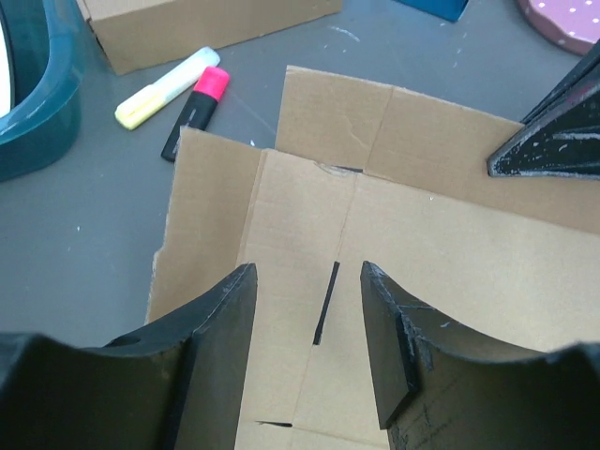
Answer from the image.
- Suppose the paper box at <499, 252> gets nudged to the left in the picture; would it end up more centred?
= yes
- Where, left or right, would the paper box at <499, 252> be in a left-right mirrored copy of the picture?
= left
